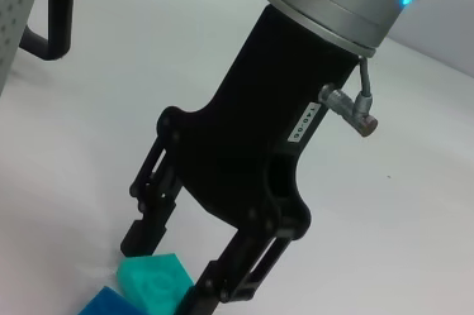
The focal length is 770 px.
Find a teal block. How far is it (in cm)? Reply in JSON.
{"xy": [156, 281], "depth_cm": 37.1}
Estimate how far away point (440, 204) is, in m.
0.579
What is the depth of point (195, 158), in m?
0.334
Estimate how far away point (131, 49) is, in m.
0.609
